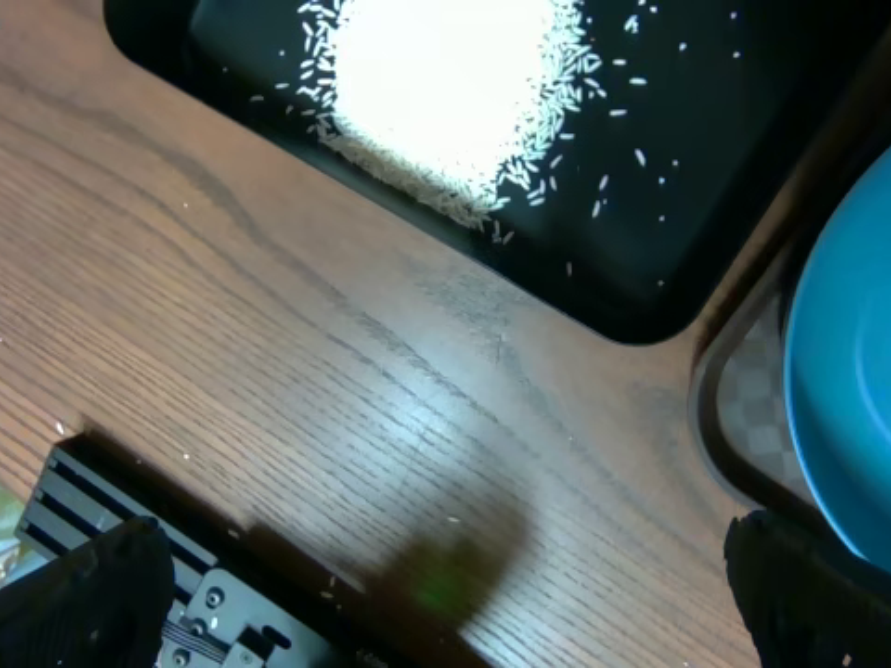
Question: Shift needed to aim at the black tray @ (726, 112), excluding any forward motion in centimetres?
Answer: right 11.3 cm / up 4.7 cm

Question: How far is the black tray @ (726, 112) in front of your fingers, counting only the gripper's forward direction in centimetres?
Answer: about 18.4 cm

